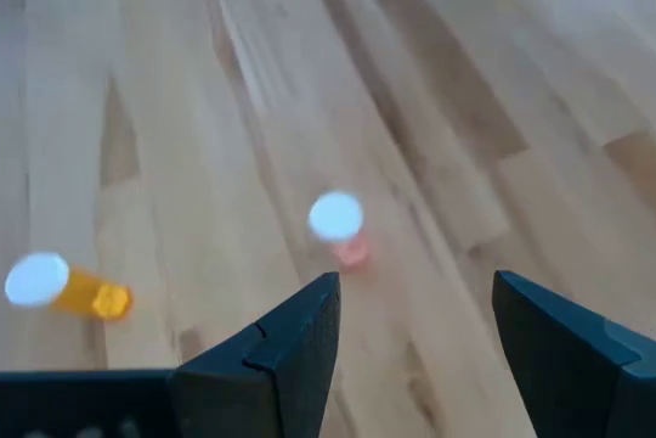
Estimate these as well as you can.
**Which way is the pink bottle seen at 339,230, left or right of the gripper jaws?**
Left, I think.

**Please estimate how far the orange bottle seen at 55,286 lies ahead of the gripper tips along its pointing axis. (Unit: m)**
Approx. 0.088 m.

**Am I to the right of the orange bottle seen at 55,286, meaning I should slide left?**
yes

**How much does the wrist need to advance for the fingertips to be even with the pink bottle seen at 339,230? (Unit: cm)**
About 8.8 cm.

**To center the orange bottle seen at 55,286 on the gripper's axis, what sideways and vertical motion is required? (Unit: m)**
It's 0.189 m left and 0.051 m down.

